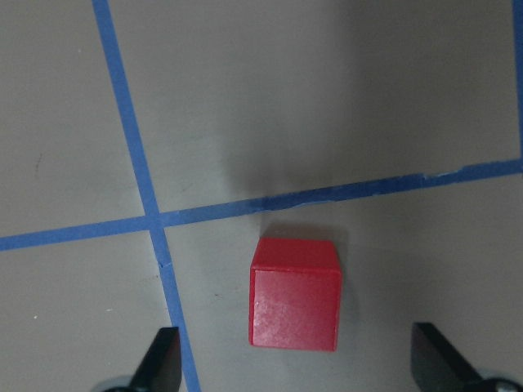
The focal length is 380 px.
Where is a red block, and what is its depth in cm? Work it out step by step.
Pixel: (295, 296)
Edges: (291, 348), (298, 239)
Size in pixels = sqrt((298 - 291)^2 + (348 - 239)^2) = 109 px
True size: about 6.4 cm
Distance from the camera = focal length * true size / size in pixels = 380 * 6.4 / 109 = 22.3 cm
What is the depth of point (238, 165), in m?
0.24
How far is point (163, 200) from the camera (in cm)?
24.7
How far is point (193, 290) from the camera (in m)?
0.26
